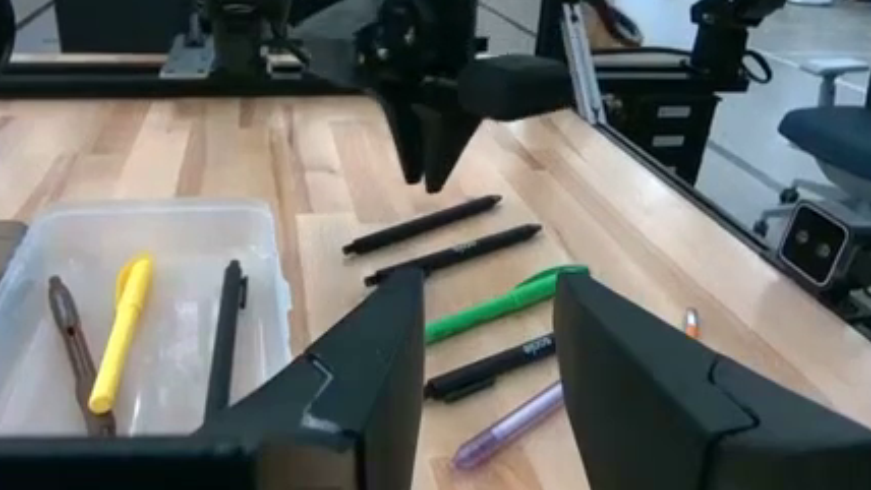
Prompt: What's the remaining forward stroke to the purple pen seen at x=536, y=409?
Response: Approx. 0.167 metres.

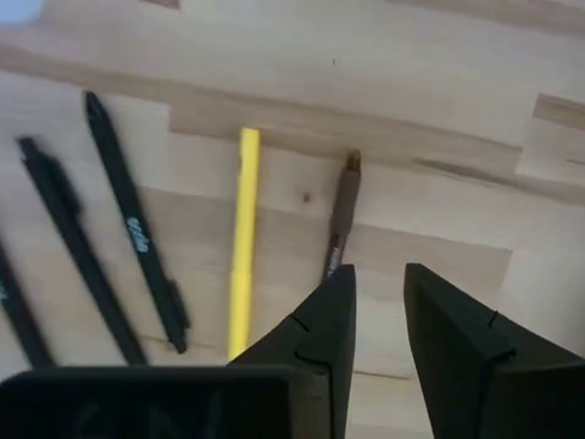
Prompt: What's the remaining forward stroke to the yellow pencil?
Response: Approx. 0.102 metres.

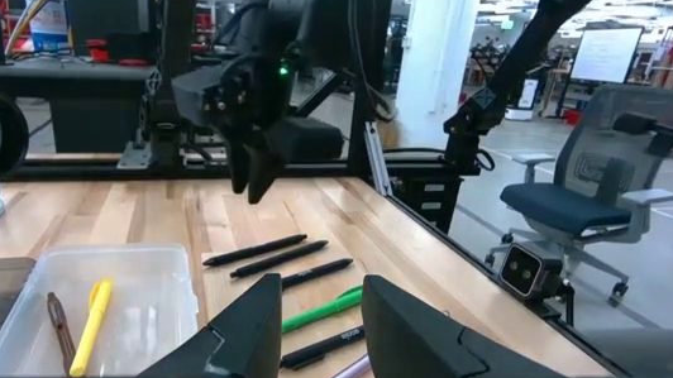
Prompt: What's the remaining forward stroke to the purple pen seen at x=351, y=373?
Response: Approx. 0.166 metres.

